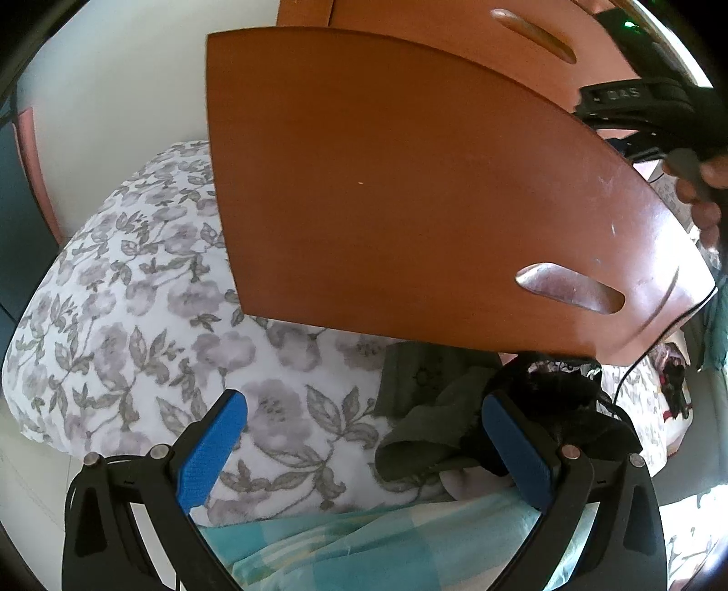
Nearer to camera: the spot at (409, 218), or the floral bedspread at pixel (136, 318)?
The spot at (409, 218) is nearer.
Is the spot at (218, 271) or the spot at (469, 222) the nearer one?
The nearer one is the spot at (469, 222).
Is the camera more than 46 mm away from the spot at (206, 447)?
yes
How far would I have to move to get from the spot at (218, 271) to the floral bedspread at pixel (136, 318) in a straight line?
Estimated: 124 mm.
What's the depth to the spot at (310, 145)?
I'd say 77 mm.
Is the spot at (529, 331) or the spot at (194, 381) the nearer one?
The spot at (529, 331) is nearer the lens.
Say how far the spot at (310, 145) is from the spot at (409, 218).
roughly 45 mm
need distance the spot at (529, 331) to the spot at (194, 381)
Estimated: 292 mm.
